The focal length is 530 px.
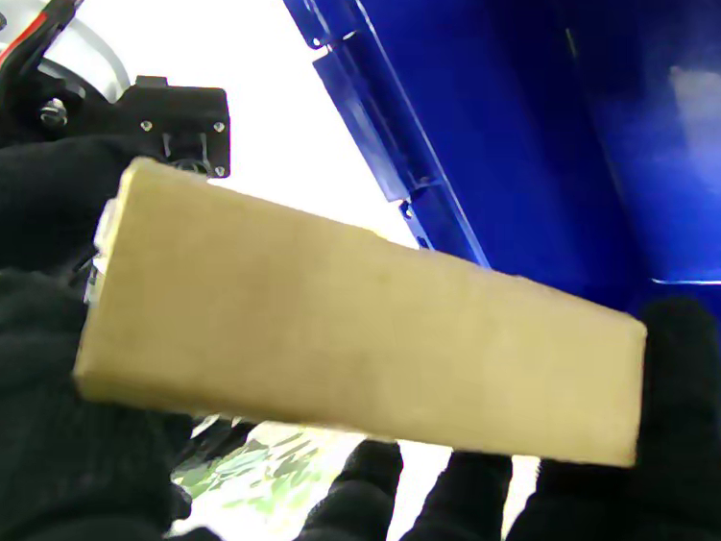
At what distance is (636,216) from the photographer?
323mm

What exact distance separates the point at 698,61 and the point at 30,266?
0.976 feet

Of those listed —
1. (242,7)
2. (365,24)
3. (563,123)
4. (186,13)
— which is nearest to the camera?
(365,24)

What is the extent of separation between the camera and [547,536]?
0.314 ft

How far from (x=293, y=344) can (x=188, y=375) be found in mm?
13

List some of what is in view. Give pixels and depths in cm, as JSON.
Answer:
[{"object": "package", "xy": [354, 334], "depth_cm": 7.5}]

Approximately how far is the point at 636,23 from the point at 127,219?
0.284 metres

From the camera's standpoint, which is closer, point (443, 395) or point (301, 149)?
point (443, 395)

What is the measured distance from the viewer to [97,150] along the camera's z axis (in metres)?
0.161

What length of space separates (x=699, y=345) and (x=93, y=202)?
0.512ft

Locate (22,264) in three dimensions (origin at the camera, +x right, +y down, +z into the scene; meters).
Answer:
(-0.096, -0.001, 0.159)

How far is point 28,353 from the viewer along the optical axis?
6.7 centimetres

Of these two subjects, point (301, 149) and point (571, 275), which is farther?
point (301, 149)

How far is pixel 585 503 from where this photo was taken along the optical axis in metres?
0.096

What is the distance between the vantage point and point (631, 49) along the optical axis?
267 millimetres

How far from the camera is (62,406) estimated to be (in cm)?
6.4

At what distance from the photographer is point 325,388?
7.3cm

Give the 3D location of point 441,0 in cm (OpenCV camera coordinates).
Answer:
(3.6, -11.9, 23.2)
